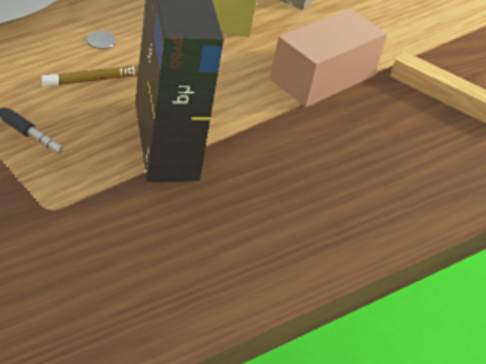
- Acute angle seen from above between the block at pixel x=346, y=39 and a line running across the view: 42°
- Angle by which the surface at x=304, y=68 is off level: 89°
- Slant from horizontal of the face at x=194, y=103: 90°
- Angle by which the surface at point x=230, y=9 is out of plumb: 0°
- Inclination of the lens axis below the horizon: 42°
